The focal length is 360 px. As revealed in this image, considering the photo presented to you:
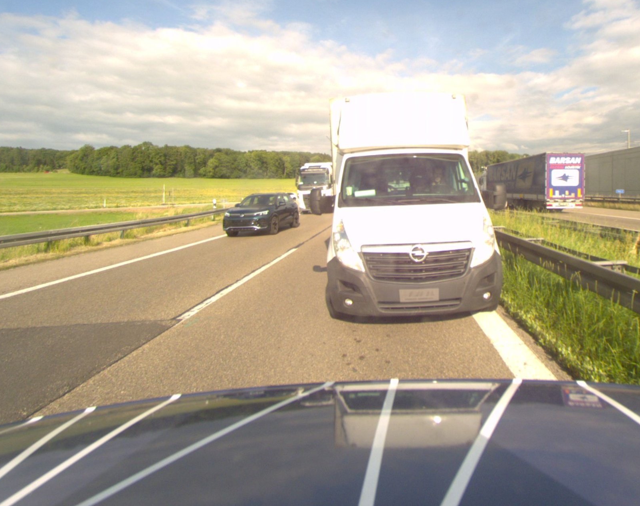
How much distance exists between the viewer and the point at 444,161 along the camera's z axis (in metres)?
4.69

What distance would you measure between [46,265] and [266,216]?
6.06 meters

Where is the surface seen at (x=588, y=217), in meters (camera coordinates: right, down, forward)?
(15.89, -1.91, 18.70)

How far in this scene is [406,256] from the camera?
3.59 metres

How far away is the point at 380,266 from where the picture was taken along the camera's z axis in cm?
367

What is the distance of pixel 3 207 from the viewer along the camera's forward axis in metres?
63.3

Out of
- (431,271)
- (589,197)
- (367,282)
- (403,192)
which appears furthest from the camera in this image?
(589,197)

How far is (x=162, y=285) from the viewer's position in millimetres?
8013

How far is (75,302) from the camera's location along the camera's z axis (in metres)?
7.24

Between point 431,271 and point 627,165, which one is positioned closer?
point 431,271

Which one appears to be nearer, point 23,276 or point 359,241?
point 359,241

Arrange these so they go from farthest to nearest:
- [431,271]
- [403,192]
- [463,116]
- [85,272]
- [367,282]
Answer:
[85,272]
[463,116]
[403,192]
[367,282]
[431,271]

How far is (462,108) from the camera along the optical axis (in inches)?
211

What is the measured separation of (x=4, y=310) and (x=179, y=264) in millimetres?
3454

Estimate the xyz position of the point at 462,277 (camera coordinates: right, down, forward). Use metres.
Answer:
(1.46, 0.26, 3.55)

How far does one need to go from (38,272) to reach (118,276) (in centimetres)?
252

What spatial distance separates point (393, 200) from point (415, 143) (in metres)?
0.85

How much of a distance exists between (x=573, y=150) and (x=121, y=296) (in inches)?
841

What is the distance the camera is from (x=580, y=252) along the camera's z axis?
5.74 m

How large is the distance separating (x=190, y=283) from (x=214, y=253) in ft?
13.1

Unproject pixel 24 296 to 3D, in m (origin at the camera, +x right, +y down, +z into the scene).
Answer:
(-5.24, 0.70, 8.18)

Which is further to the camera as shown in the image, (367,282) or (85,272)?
(85,272)

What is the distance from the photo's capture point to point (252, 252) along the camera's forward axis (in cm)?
1141
